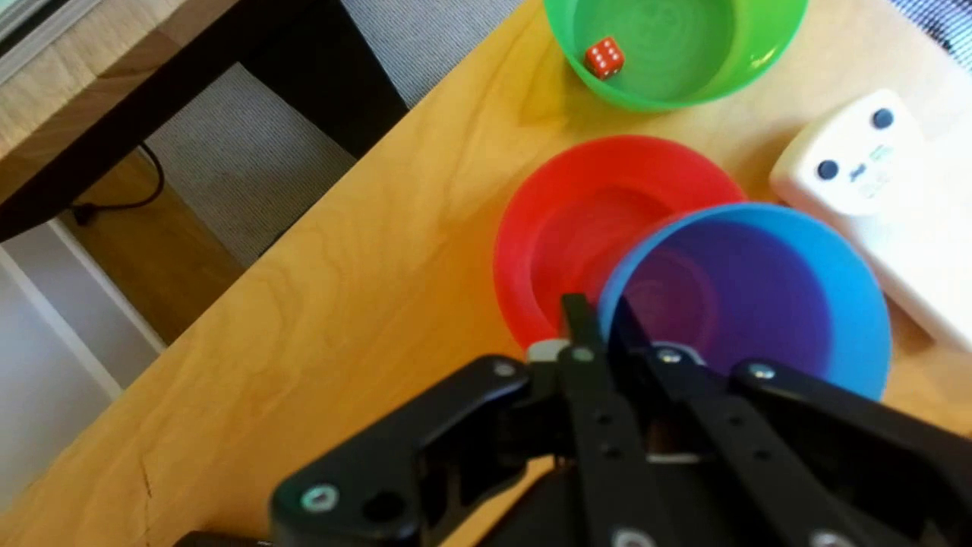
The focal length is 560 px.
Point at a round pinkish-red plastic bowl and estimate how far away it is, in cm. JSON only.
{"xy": [584, 205], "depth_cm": 29.4}
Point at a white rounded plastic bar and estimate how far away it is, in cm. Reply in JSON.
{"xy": [874, 205], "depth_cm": 25.0}
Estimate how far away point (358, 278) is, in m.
0.31
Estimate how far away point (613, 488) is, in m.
0.08
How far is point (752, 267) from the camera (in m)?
0.19
